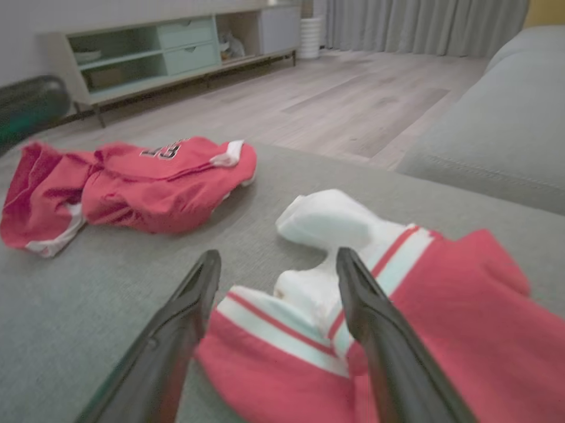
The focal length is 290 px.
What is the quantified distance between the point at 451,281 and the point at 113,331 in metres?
0.193

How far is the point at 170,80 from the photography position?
1917 mm

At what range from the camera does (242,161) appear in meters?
0.285

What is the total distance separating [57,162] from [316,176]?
0.873ft

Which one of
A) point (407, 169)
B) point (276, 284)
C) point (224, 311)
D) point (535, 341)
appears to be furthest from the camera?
point (407, 169)

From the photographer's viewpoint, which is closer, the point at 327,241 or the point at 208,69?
the point at 327,241

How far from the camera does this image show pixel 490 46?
2758mm

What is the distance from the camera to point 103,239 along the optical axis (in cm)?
24.9

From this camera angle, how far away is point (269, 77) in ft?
8.334

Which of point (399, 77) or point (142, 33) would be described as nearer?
point (142, 33)

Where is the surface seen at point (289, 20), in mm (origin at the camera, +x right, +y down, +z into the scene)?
(61, -1636, 2587)

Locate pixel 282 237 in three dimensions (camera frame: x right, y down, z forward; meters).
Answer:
(0.000, 0.021, 0.234)

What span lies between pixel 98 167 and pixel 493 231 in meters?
0.366

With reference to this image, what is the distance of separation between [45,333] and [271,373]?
16.0 cm

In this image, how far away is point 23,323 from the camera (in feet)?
0.615

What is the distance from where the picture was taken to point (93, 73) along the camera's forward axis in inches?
70.20

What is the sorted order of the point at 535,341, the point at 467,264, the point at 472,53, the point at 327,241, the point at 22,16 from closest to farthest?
1. the point at 535,341
2. the point at 467,264
3. the point at 327,241
4. the point at 22,16
5. the point at 472,53

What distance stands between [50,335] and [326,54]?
11.963ft

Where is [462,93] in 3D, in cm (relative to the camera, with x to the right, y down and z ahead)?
(112.1, -73.4, 187.2)

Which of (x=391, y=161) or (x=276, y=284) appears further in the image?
(x=391, y=161)

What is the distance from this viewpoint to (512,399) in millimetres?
99

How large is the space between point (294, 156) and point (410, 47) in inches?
136.49

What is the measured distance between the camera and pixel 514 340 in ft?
0.349
